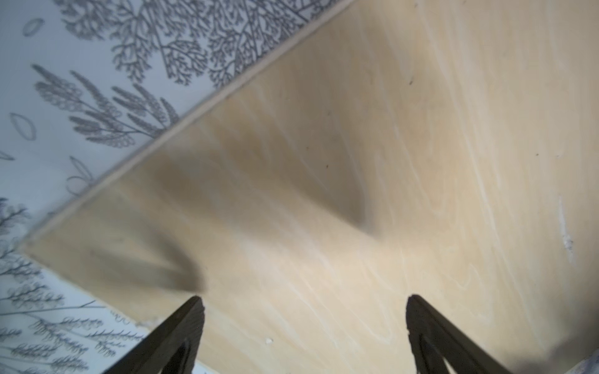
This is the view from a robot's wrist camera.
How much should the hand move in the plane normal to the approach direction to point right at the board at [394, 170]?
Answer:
right by 4.8 cm; up by 4.5 cm
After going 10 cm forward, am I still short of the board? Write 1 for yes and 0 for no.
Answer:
0
